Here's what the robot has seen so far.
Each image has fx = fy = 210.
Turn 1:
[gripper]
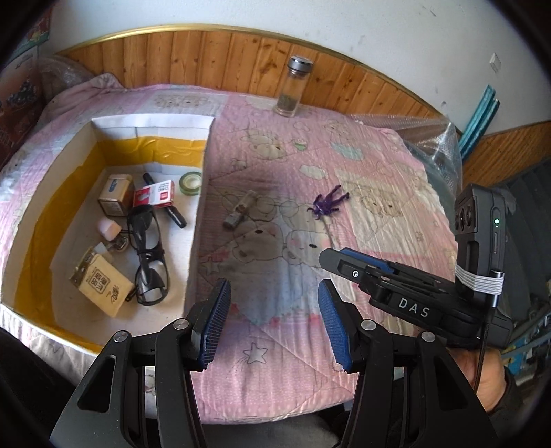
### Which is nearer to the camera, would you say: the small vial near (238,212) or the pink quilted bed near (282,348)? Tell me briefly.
Should be the pink quilted bed.

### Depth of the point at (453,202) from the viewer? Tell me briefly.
62 centimetres, roughly.

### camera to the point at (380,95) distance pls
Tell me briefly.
Somewhere near 61 centimetres.

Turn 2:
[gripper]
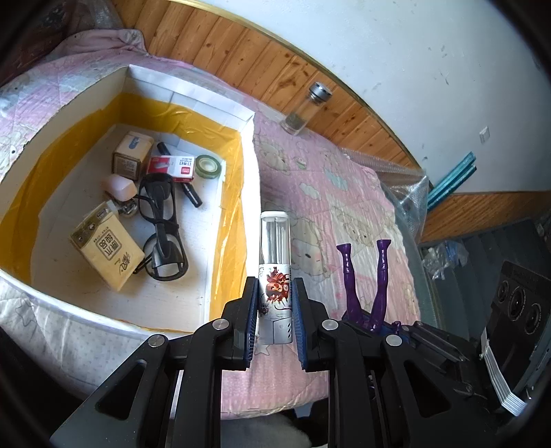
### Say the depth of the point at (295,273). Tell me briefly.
34 centimetres or so.

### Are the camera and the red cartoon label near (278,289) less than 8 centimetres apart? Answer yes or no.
no

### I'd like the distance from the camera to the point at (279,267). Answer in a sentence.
It's about 12 centimetres away.

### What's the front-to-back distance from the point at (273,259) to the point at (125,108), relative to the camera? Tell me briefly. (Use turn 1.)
Roughly 12 centimetres farther from the camera.

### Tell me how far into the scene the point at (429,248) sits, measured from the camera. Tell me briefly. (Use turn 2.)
Roughly 155 centimetres.

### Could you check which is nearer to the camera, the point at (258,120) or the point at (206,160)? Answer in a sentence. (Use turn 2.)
The point at (206,160) is nearer the lens.

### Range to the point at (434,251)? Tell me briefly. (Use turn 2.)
Depth: 151 centimetres.

